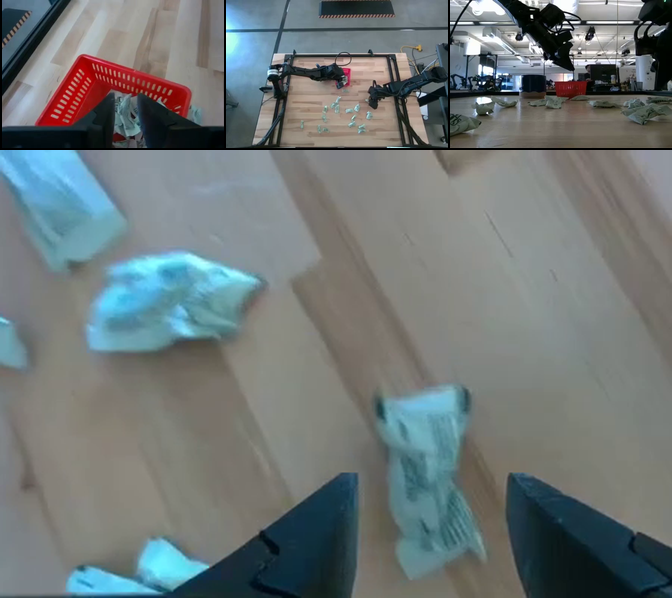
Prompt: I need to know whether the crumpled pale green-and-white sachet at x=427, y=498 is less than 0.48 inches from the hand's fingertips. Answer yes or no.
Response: No

